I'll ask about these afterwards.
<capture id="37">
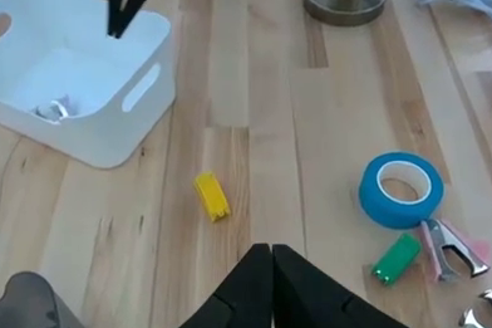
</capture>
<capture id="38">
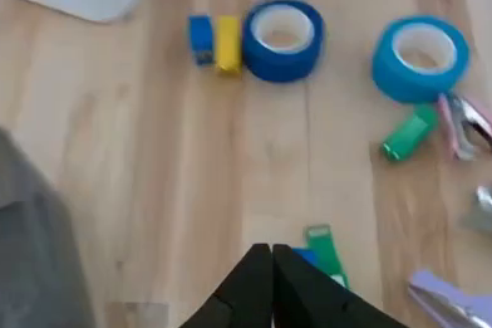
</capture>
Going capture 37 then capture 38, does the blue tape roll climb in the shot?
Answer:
yes
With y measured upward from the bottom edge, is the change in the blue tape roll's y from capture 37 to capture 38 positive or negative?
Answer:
positive
